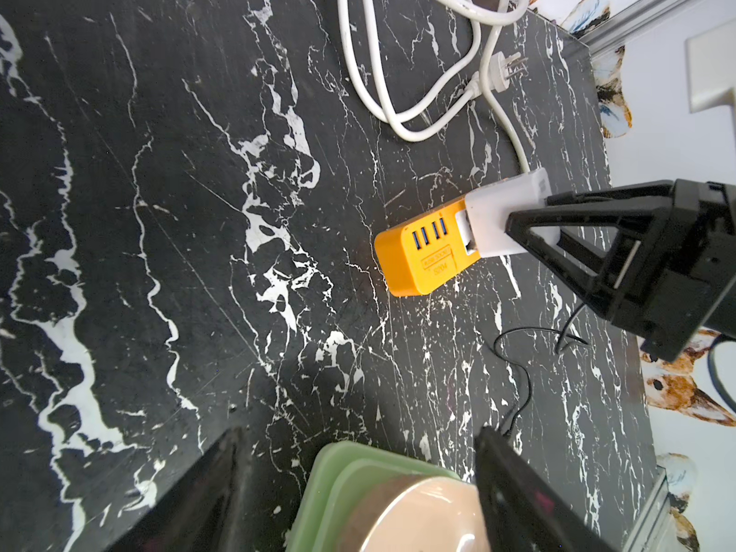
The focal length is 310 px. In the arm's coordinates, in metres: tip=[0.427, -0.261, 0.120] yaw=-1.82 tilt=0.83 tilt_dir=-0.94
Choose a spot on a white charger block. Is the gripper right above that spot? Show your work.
White charger block: pixel (523, 192)
Spot straight below the gripper: (259, 383)
Offset right in the picture: about 0.145 m
Offset up in the picture: about 0.112 m
Picture right, in the arm's axes = (cos(yaw), sin(yaw)) = (cos(-1.82), sin(-1.82)) = (-0.247, -0.969)
Picture up, in the arm's axes = (-sin(yaw), cos(yaw)) = (0.969, -0.247)
Move = offset right * picture right + offset up * picture up = 0.145 * (-0.247, -0.969) + 0.112 * (0.969, -0.247) = (0.073, -0.168) m
Target = tip + move = (0.427, -0.261) + (0.073, -0.168) = (0.500, -0.429) m
Length of the move = sqrt(0.073^2 + (-0.168)^2) = 0.183 m
Lined up (within 0.02 m)? 0.183 >= 0.02, so no
